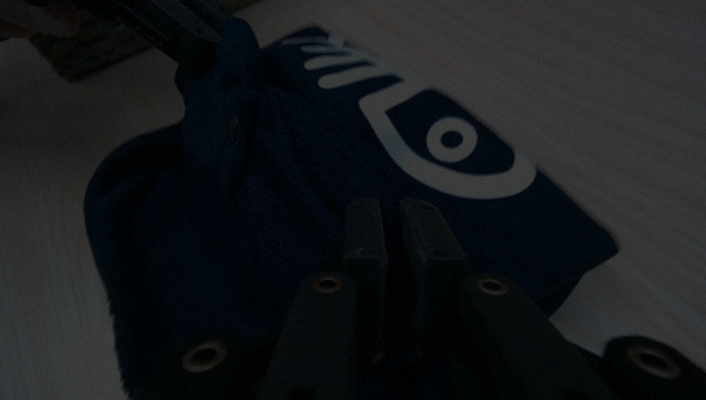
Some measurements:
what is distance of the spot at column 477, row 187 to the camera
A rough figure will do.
~5 in
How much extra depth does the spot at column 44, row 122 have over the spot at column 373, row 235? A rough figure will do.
~7 in
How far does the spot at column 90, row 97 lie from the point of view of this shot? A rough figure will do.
~10 in
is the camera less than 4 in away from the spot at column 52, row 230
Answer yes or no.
no
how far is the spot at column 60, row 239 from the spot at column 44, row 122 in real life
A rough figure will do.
~4 in
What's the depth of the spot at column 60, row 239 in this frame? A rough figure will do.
~8 in
